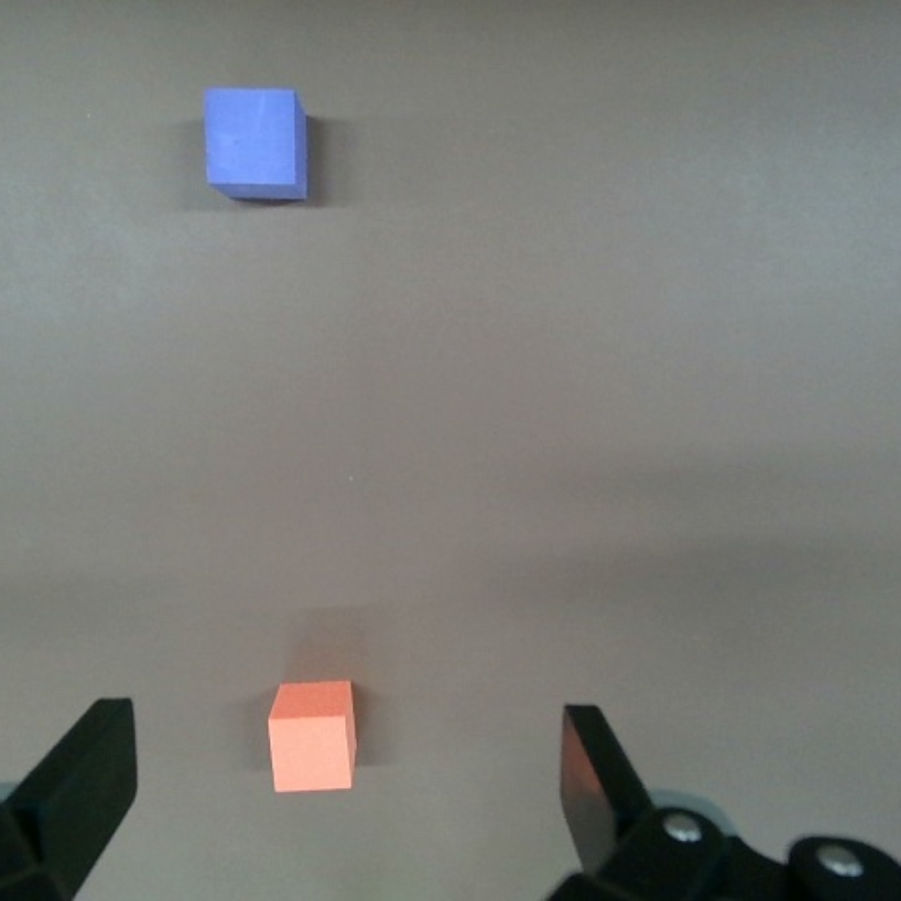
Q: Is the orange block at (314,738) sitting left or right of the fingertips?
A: left
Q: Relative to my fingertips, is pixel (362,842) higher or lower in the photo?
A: lower
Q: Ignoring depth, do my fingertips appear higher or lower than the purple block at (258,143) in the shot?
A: lower
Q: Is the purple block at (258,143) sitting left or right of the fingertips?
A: left
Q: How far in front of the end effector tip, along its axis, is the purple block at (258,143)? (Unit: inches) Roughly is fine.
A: roughly 13 in
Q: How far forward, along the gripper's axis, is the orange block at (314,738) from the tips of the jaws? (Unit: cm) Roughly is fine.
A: roughly 37 cm
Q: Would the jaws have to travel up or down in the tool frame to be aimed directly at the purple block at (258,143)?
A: up
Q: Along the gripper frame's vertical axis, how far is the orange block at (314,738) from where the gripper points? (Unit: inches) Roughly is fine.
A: down: 8 in
